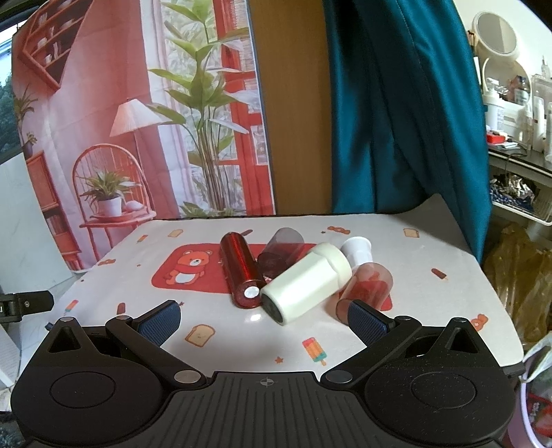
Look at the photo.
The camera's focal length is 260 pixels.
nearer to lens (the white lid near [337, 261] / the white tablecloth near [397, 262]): white lid
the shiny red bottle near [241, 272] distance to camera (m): 0.424
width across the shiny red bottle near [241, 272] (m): 0.063
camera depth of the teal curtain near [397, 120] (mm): 447
